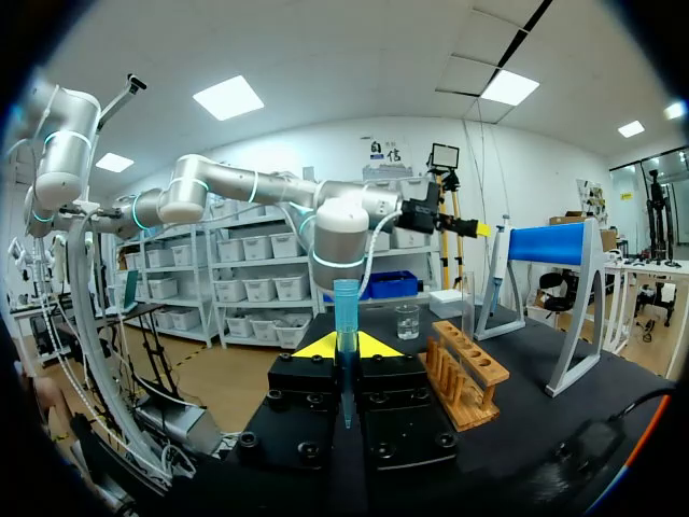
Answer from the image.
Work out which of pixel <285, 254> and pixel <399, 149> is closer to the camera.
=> pixel <285, 254>
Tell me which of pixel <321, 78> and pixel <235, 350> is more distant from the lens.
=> pixel <235, 350>
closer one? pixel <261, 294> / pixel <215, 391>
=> pixel <215, 391>
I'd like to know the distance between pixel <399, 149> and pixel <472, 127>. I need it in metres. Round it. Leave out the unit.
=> 1.2
